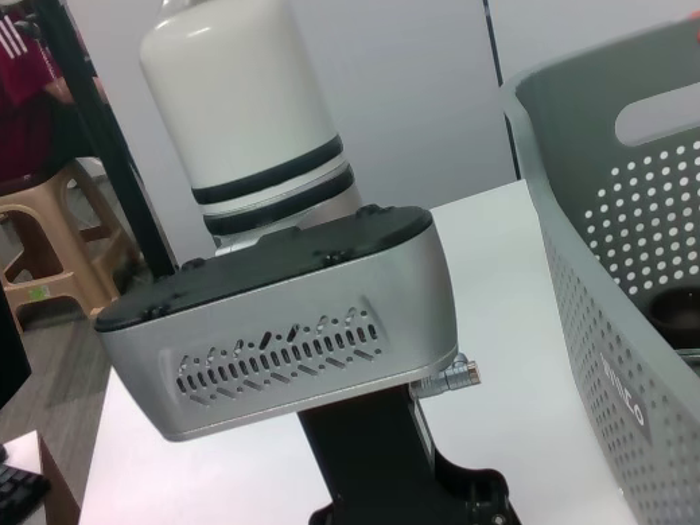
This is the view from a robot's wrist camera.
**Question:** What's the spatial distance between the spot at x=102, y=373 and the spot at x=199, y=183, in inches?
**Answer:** 75.9 in

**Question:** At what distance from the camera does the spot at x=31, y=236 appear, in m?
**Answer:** Approximately 2.473 m.

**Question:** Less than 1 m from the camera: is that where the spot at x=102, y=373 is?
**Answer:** No.

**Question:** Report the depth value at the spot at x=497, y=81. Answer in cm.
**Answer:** Maybe 85.0 cm.

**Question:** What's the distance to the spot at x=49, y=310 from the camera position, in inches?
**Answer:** The camera is 99.9 in from the spot at x=49, y=310.

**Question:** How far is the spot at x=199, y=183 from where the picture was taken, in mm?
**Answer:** Roughly 307 mm.

